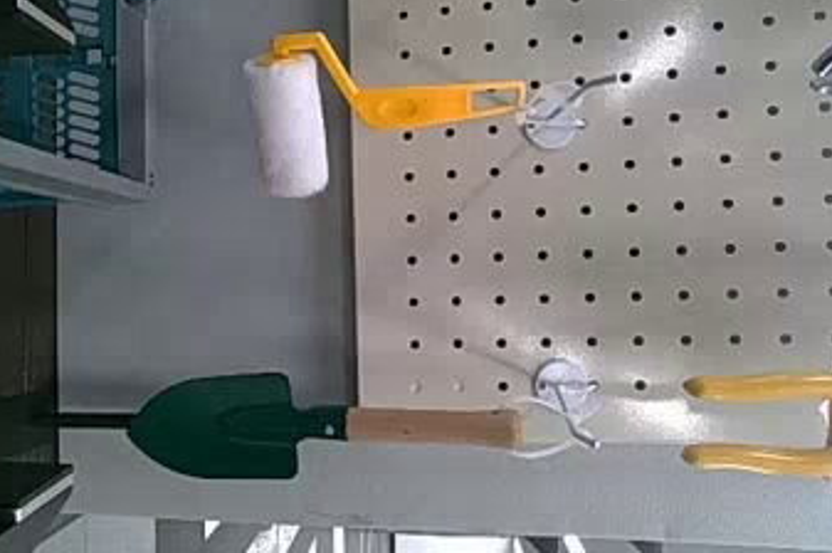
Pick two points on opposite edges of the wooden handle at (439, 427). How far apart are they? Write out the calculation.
Physical size ≈ 8.8 cm
Edges: (346, 426), (522, 429)
Size in the image = sqrt((522 - 346)^2 + (429 - 426)^2) = 176 px
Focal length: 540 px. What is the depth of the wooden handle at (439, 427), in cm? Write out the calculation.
Distance from the camera = focal length * physical size / size in the image = 540 * 8.8 / 176 = 27.0 cm
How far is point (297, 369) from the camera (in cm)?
40.9
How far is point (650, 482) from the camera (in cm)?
37.2
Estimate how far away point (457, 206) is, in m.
0.367
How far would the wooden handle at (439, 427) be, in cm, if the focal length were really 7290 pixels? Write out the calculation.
Distance from the camera = focal length * physical size / size in the image = 7290 * 8.8 / 176 = 364.5 cm
